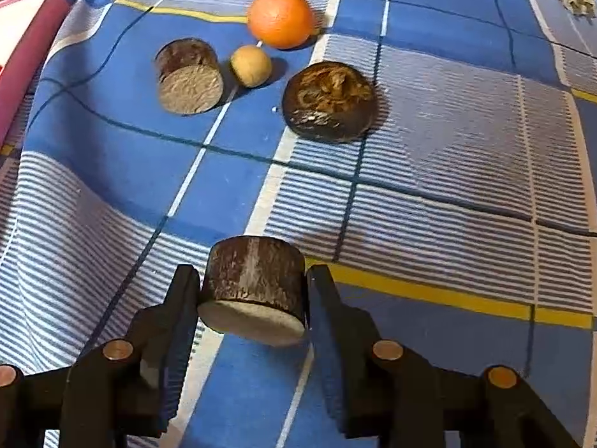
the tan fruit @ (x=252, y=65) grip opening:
2.2cm.
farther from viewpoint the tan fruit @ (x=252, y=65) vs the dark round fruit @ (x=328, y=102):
The tan fruit.
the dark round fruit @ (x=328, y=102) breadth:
4.7cm.
